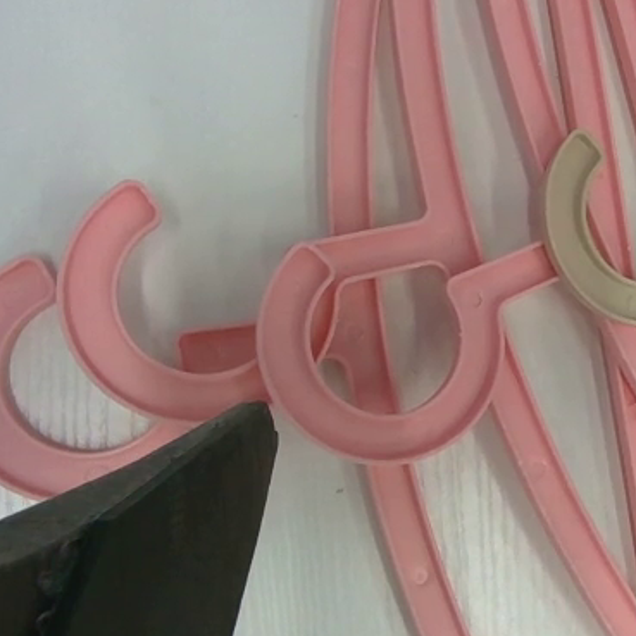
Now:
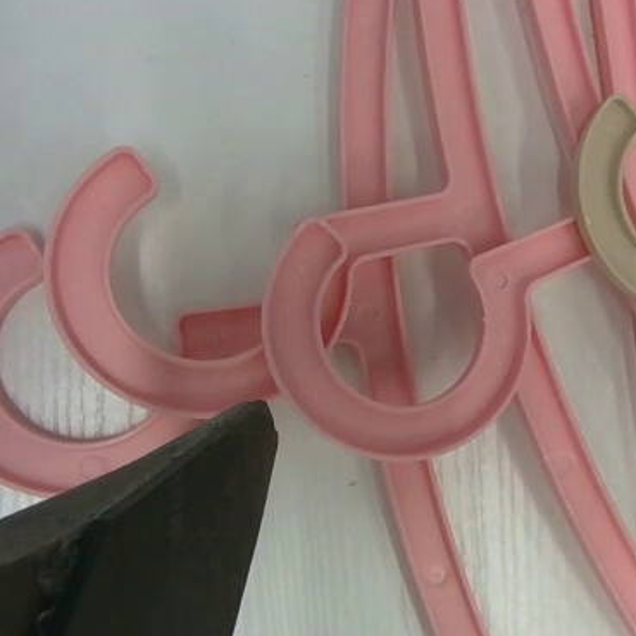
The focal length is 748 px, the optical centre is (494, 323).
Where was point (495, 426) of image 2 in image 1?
[472, 434]
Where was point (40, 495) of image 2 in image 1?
[44, 498]
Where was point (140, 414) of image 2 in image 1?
[142, 425]
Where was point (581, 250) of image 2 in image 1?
[549, 271]
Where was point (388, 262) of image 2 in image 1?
[372, 285]
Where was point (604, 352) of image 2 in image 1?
[573, 366]
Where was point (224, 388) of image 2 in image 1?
[222, 400]
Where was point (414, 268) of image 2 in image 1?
[396, 290]
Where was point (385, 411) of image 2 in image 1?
[370, 418]
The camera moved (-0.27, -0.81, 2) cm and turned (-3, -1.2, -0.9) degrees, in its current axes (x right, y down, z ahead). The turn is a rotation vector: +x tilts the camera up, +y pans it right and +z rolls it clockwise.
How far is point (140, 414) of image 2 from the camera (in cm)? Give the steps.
In image 1: (142, 425)
Lens distortion: small
Without the rotation = (142, 425) rotated by (3, 1.2, 0.9) degrees = (162, 379)
Disparity in y = 379 - 414 = -35 px
Pixels from centre = 379 - 323 = 56 px
Depth = (focal length · move down - pixels from centre · move ahead) / disparity = (748 · (-0.81) - 56 · 2) / (-35) = (-605.88 - 112) / (-35) = -717.88 / (-35) = 20.5 cm
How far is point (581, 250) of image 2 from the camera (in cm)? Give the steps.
In image 1: (549, 271)
Lens distortion: small
Without the rotation = (549, 271) rotated by (3, 1.2, 0.9) degrees = (566, 232)
Disparity in y = 232 - 250 = -18 px
Pixels from centre = 232 - 323 = -91 px
Depth = (focal length · move down - pixels from centre · move ahead) / disparity = (748 · (-0.81) - (-91) · 2) / (-18) = (-605.88 - (-182)) / (-18) = -423.88 / (-18) = 23.5 cm
